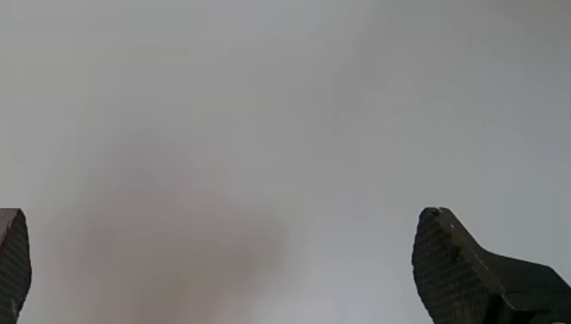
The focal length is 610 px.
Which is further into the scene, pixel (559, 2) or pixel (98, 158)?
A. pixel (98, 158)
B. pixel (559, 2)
B. pixel (559, 2)
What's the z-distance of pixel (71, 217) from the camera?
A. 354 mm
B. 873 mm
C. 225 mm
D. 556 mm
A. 354 mm
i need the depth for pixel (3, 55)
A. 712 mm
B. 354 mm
B. 354 mm
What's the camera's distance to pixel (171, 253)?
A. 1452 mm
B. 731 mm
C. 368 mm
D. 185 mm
C. 368 mm
